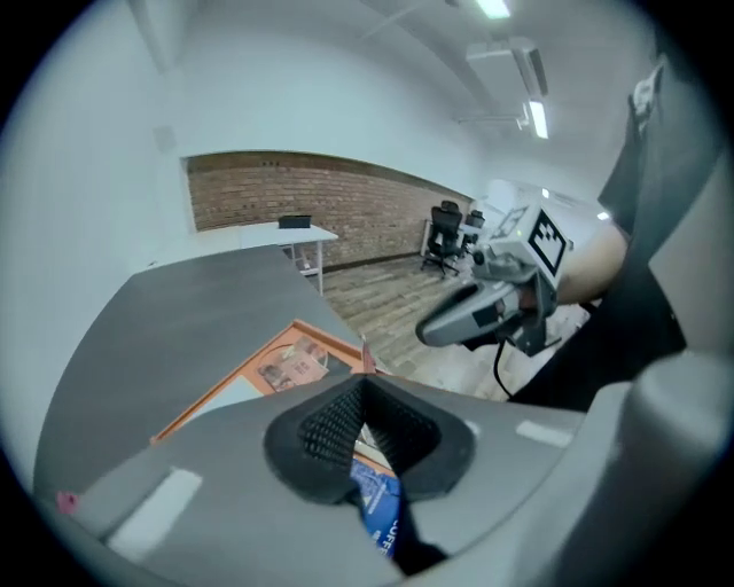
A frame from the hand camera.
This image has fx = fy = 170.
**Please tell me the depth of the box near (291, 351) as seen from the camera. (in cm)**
21

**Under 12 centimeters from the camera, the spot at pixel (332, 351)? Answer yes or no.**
No

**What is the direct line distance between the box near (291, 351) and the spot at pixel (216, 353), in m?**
0.19

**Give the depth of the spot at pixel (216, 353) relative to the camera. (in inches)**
10

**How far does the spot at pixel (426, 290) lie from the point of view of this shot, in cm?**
196

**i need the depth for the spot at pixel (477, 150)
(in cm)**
251

